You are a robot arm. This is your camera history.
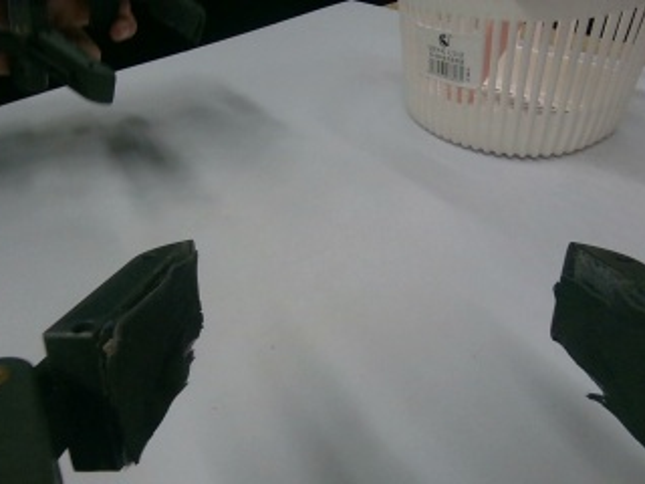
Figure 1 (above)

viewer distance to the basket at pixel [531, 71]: 238 mm
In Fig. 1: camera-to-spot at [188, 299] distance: 86 mm
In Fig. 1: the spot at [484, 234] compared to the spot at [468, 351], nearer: The spot at [468, 351]
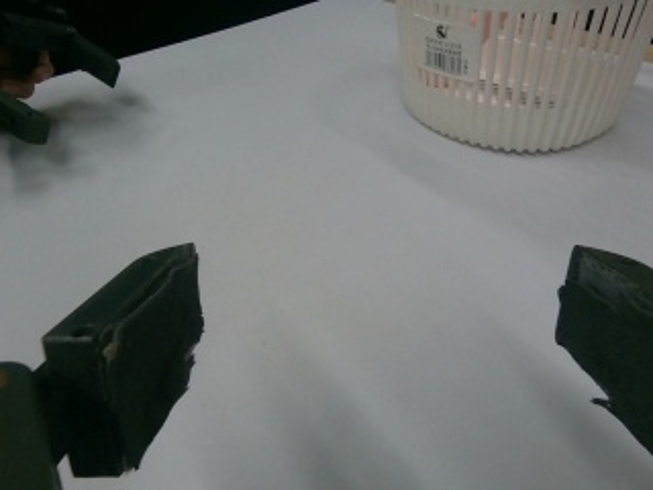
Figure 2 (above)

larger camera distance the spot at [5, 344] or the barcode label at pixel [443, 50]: The barcode label at pixel [443, 50]
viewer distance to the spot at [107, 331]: 62 mm
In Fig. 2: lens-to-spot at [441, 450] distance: 147 mm
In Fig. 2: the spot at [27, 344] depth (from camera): 205 mm
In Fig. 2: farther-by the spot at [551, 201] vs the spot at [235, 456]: 81 mm
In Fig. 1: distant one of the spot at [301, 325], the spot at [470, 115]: The spot at [470, 115]
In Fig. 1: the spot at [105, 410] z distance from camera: 64 mm
